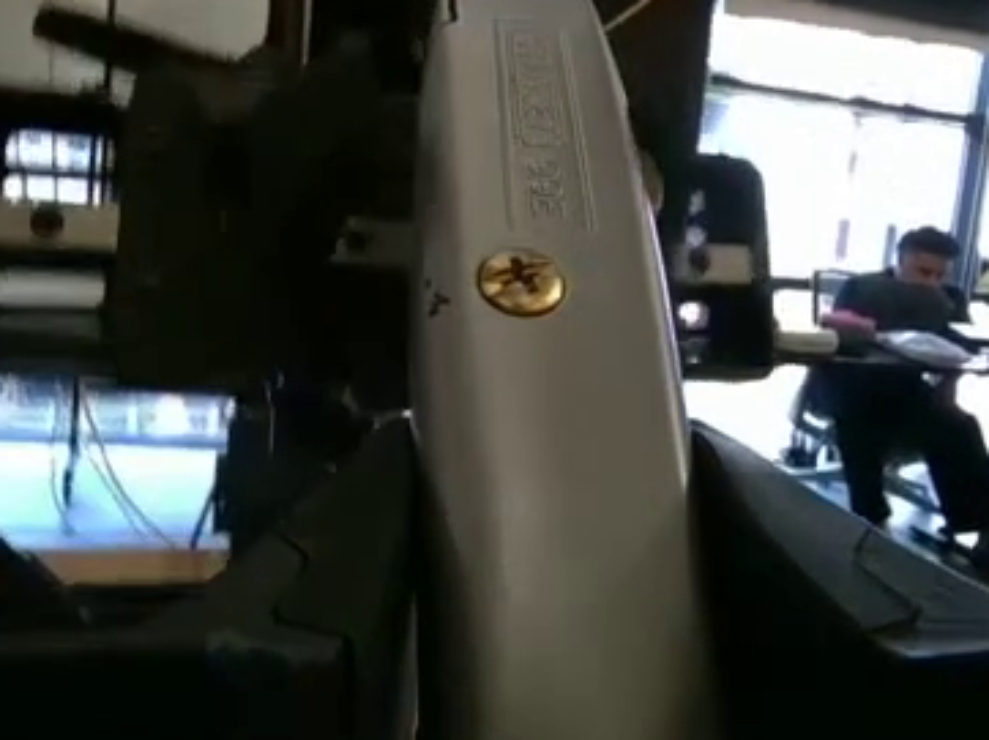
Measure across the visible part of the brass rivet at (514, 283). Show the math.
Physical size ≈ 1.0 cm
Opposite edges: (476, 283), (566, 283)
Size in the image = 566 − 476 = 90 px
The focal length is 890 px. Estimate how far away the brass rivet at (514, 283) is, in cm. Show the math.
Distance from the camera = focal length × physical size ÷ size in the image = 890 × 1.0 ÷ 90 = 9.9 cm
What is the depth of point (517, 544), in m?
0.084
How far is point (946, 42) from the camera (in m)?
3.637
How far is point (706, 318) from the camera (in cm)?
22.0
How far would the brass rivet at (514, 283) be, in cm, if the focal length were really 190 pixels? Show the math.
Distance from the camera = focal length × physical size ÷ size in the image = 190 × 1.0 ÷ 90 = 2.1 cm
